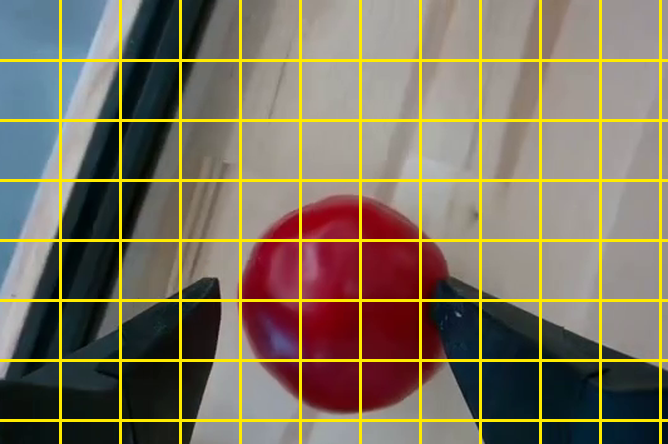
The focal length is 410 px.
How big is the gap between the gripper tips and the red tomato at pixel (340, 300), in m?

around 0.005 meters

